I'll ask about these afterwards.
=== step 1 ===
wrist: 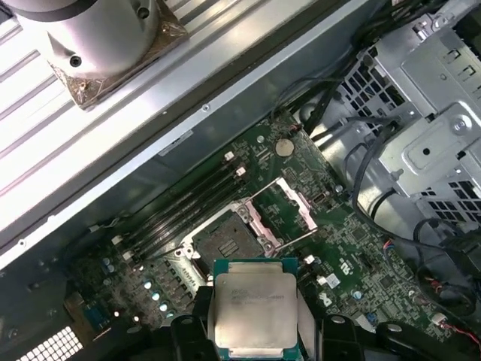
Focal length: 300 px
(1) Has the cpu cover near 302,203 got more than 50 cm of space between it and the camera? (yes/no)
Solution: No.
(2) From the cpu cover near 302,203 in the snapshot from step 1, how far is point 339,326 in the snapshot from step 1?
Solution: 21.5 cm.
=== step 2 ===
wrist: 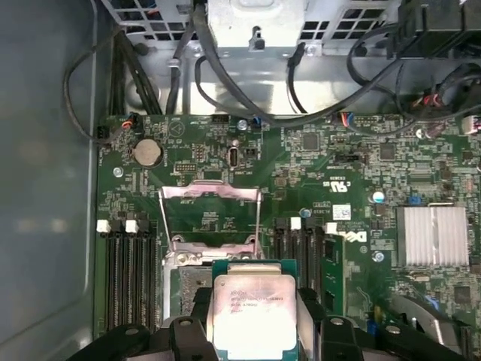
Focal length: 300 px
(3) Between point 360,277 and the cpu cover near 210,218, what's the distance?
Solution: 11.9 cm.
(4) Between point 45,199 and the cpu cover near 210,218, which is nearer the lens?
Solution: Point 45,199.
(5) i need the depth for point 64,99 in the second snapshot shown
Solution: 18.8 cm.
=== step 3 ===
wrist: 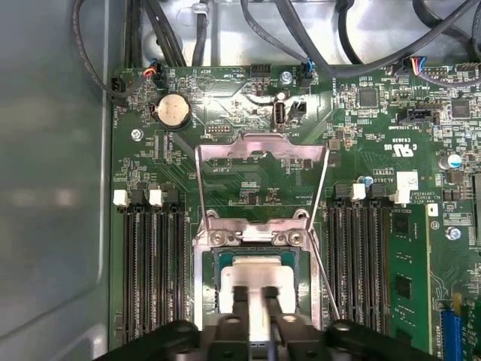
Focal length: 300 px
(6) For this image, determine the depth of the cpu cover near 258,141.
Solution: 13.1 cm.
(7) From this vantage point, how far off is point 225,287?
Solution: 16.6 cm.
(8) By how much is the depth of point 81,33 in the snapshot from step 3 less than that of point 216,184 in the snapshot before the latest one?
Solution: 6.6 cm.
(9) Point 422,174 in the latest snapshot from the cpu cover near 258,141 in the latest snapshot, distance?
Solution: 11.8 cm.
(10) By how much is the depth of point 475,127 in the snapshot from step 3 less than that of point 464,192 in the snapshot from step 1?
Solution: 7.9 cm.
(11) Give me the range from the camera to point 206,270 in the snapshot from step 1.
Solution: 31.8 cm.
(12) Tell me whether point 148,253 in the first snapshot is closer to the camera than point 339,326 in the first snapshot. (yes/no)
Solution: No.
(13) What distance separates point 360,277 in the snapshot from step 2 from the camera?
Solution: 21.8 cm.
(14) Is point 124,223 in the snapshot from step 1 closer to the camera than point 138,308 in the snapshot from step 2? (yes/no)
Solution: No.
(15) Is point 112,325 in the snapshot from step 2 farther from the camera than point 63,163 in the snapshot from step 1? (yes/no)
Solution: No.
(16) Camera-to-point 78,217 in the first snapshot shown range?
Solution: 23.3 cm.
